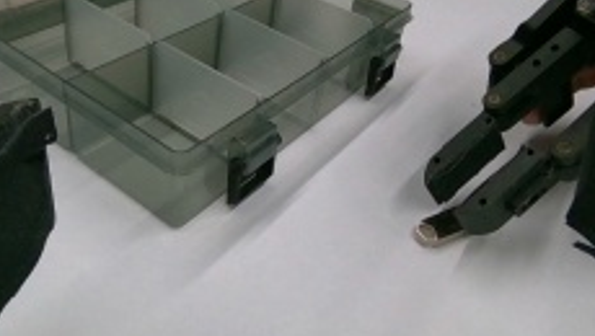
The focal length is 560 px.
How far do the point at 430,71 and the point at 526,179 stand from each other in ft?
0.48

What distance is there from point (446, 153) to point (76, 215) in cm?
15.4

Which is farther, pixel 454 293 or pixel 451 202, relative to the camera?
pixel 451 202

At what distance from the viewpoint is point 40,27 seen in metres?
0.27

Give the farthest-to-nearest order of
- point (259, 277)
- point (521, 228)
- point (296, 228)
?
point (521, 228) → point (296, 228) → point (259, 277)

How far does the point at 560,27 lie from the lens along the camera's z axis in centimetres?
24.5

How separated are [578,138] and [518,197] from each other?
0.03m

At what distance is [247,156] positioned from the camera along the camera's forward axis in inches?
8.66

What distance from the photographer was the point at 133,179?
8.82 inches

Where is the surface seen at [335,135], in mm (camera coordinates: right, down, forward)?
(19, -17, 288)

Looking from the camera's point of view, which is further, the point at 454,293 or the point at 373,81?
the point at 373,81

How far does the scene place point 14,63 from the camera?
228 mm

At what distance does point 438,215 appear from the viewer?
0.792 ft

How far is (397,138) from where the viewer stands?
0.29 metres

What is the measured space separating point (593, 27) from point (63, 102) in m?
0.22

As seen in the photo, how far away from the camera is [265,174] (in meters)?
0.24

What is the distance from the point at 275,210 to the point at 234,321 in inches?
2.25

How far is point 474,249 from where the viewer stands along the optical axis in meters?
0.24

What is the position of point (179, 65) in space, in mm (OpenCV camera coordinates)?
(-53, -46, 247)

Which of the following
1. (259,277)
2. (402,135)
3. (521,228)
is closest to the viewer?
(259,277)

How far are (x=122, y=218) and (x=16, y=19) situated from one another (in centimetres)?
11.6

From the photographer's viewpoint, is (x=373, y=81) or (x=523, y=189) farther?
(x=373, y=81)

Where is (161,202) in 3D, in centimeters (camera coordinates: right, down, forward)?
(-5.3, 1.3, 22.0)
